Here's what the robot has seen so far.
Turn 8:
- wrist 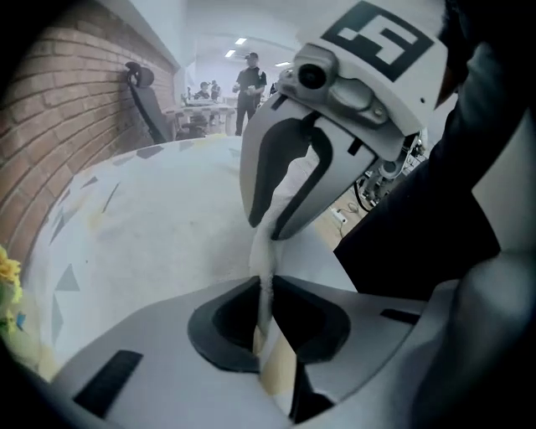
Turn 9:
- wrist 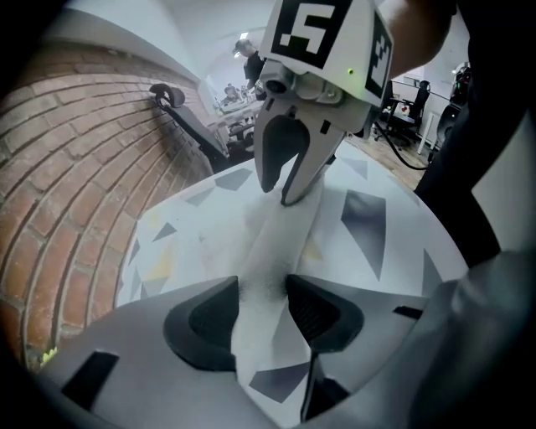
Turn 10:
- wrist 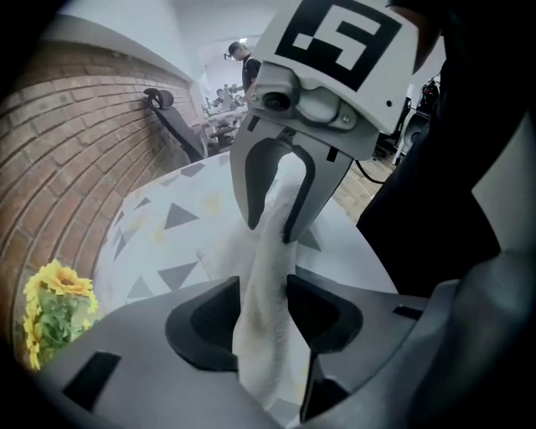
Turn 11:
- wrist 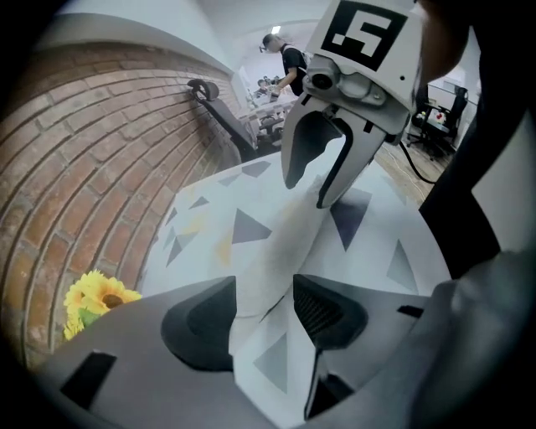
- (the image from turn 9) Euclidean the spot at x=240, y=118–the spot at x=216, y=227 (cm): 122.2
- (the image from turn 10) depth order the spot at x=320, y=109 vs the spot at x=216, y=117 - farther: spot at x=216, y=117
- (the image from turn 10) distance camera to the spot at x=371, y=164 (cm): 151.2
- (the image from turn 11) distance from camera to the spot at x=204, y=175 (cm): 61.0
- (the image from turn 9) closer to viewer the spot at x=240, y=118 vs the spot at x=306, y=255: spot at x=306, y=255
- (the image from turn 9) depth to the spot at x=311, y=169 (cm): 10.8
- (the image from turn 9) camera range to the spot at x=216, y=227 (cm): 19.0
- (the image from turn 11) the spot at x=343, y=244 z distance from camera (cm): 15.2
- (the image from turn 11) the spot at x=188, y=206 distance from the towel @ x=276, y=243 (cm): 28.5
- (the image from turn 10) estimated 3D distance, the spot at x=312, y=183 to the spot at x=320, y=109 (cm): 5.3
